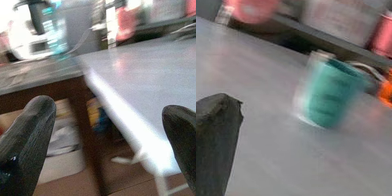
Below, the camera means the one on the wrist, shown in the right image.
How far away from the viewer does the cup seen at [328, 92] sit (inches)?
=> around 18.4 inches
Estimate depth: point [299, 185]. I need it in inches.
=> around 12.6 inches
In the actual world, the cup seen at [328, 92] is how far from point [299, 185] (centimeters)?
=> around 18.0 centimeters
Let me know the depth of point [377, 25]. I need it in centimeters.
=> around 104.5 centimeters
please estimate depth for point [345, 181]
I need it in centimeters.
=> around 36.2 centimeters
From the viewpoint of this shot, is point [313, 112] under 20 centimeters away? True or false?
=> false
